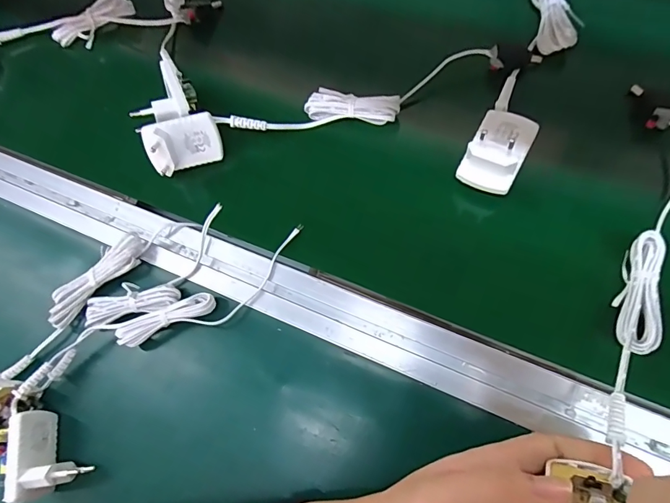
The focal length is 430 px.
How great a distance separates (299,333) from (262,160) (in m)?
0.175

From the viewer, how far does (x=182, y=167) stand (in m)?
0.369

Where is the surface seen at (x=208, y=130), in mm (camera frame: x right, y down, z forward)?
(-106, -98, 362)

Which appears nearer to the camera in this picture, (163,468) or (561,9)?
(163,468)

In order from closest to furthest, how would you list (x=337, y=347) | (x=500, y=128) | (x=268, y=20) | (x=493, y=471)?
(x=493, y=471) < (x=337, y=347) < (x=500, y=128) < (x=268, y=20)

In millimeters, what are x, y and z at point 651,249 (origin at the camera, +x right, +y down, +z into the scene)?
(200, 0, 282)

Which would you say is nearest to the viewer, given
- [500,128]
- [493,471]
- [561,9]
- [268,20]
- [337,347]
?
[493,471]

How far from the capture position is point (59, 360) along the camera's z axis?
31.5 centimetres

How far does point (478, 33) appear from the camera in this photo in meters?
0.493

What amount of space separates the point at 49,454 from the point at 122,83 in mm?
399

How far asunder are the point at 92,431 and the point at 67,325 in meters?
0.089

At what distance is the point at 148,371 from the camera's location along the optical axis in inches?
12.85

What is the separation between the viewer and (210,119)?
0.361 meters

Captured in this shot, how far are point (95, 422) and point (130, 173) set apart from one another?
42.1cm

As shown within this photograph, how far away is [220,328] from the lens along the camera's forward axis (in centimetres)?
32.3

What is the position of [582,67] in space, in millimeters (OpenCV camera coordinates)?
(258, -190, 484)

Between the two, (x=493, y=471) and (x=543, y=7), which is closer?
(x=493, y=471)

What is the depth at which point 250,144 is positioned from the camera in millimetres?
391

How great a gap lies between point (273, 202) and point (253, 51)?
0.565 ft

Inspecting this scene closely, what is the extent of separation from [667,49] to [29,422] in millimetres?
648

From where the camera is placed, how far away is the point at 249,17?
46.1 cm

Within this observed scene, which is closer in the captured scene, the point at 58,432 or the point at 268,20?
the point at 58,432

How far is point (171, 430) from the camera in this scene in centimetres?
31.8
